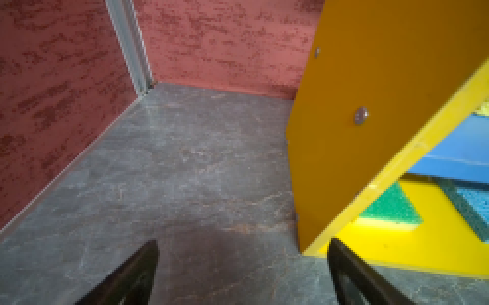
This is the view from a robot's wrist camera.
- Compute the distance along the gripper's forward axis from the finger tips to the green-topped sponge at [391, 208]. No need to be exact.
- 3in.
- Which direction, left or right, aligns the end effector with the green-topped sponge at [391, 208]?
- Right.
